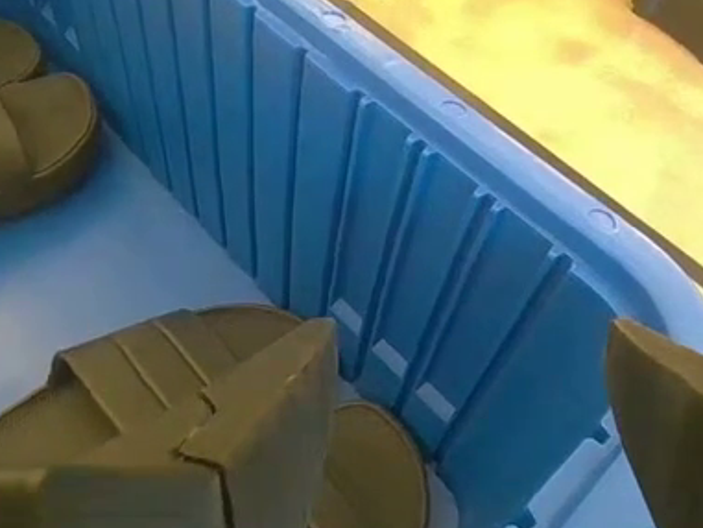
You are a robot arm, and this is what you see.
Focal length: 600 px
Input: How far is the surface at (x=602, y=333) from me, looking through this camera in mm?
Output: 171
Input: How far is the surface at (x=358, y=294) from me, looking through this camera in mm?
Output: 285
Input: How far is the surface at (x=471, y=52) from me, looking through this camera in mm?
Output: 2139
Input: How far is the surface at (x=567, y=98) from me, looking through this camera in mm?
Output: 2028
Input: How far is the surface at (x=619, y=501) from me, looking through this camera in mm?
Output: 127
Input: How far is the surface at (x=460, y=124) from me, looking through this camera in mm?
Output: 192
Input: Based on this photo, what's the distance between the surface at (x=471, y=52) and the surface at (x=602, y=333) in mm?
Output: 2153
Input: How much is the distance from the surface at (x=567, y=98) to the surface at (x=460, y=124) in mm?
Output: 2047
